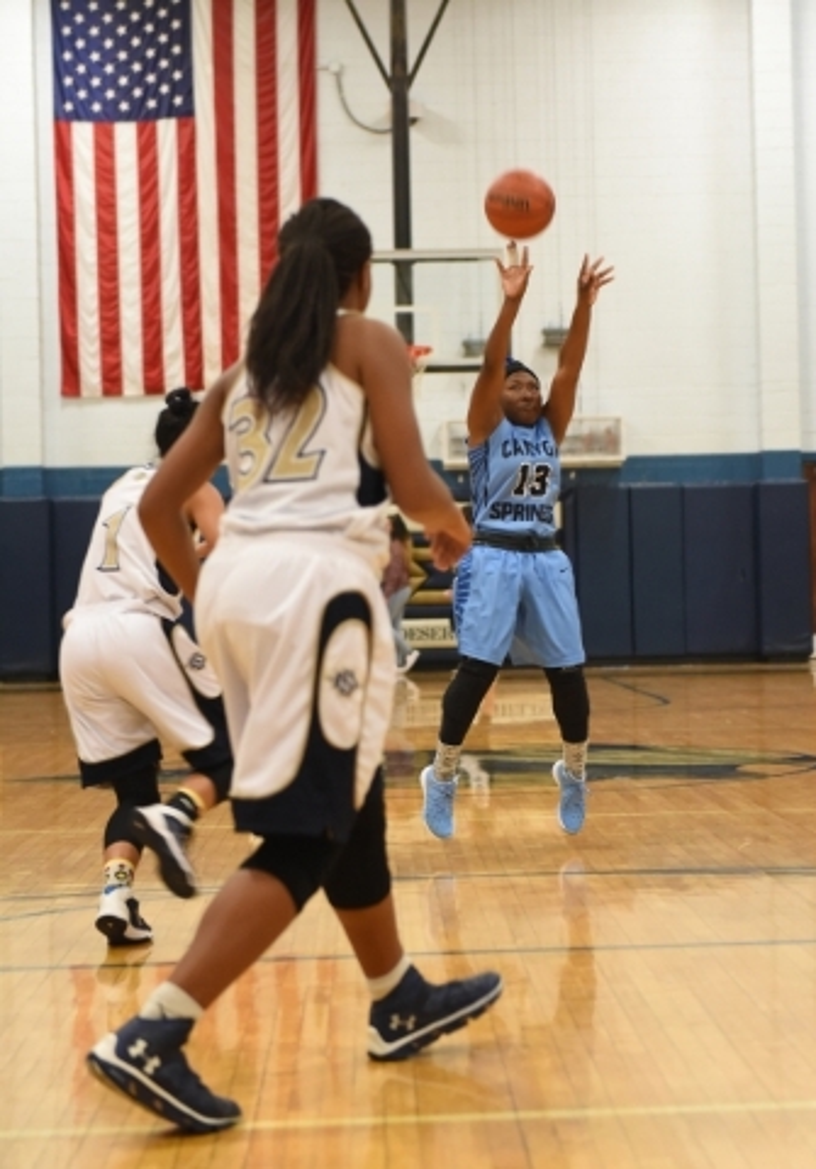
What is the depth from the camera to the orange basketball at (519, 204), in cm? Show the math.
Opposite edges: (484, 204), (555, 204)
Physical size across the view ≈ 31.1 cm
Apparent size = 555 - 484 = 71 px
Focal length ≈ 1660 px
Depth = focal length · physical size / apparent size = 1660 · 31.1 / 71 = 727.1 cm
